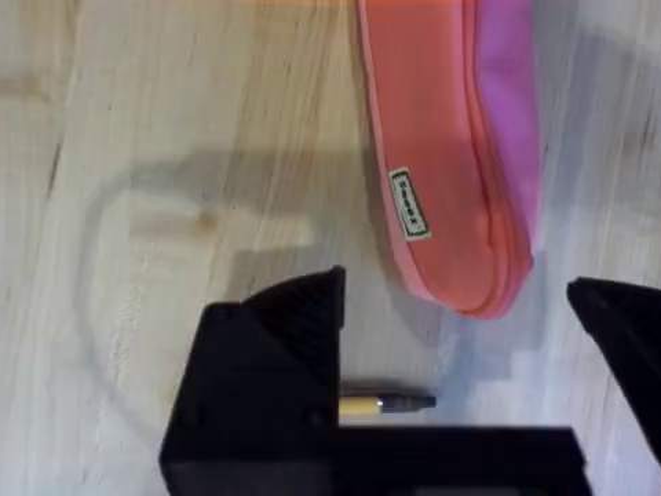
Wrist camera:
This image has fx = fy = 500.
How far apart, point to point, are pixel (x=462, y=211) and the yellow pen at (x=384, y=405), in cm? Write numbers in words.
Thirteen centimetres

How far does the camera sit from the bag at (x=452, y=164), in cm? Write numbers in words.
Twenty-one centimetres

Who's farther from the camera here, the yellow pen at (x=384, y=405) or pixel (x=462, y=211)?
The yellow pen at (x=384, y=405)

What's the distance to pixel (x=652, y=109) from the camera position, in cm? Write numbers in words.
Thirty centimetres

